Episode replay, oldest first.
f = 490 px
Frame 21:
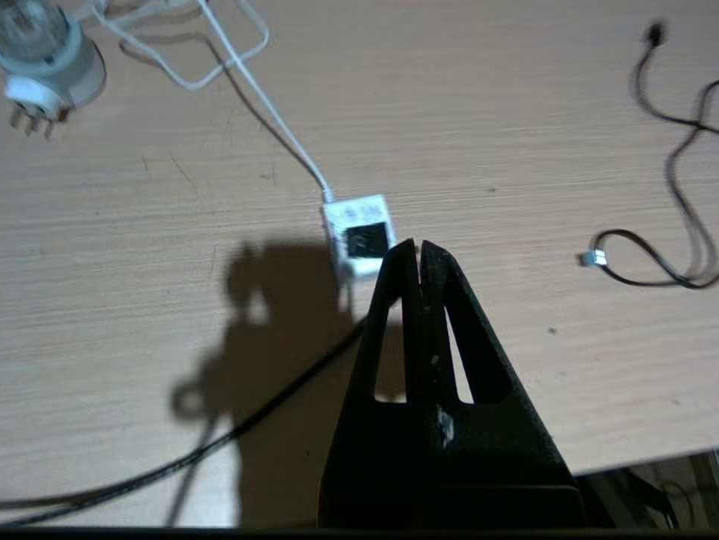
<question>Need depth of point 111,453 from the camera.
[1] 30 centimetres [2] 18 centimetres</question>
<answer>1</answer>
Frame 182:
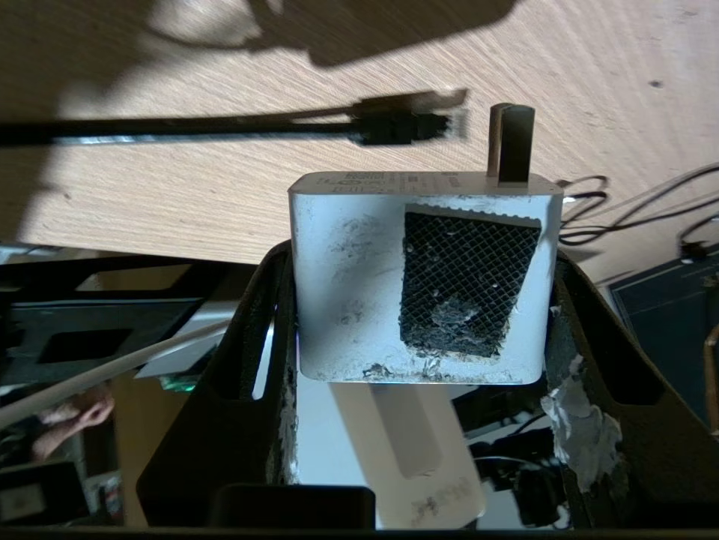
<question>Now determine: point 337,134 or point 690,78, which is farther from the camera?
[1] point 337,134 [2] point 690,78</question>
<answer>2</answer>
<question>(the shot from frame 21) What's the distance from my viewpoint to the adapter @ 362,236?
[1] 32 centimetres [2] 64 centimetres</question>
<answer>1</answer>
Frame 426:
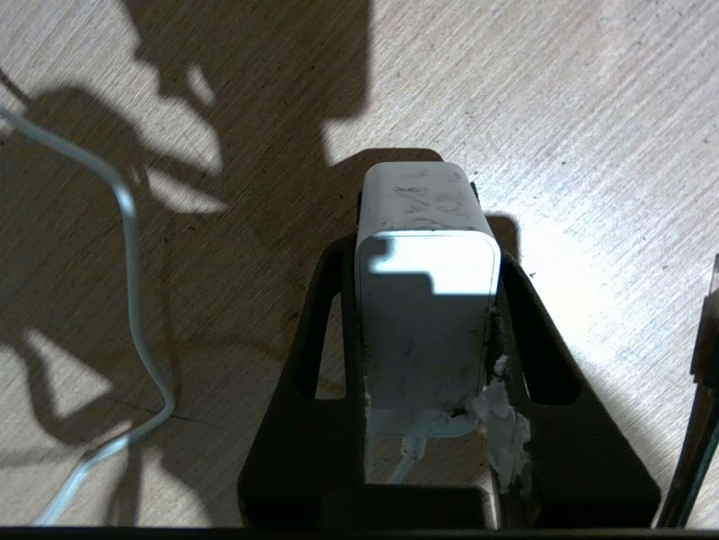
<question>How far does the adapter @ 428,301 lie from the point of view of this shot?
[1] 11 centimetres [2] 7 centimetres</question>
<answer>1</answer>
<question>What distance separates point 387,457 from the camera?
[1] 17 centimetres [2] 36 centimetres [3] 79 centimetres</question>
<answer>1</answer>
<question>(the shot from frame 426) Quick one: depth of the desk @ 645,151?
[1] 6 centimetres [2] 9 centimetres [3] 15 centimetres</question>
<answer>3</answer>
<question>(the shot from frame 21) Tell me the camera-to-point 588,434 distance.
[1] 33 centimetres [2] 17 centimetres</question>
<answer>1</answer>
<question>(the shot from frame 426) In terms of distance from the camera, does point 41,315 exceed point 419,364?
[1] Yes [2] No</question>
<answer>1</answer>
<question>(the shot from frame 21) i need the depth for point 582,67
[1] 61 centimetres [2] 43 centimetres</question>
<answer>2</answer>
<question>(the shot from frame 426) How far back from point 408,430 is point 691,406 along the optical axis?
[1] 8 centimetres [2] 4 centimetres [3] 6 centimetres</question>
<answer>2</answer>
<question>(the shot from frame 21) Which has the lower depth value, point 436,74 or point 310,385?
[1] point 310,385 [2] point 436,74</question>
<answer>1</answer>
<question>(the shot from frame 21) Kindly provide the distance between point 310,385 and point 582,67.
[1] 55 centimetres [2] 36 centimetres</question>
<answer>2</answer>
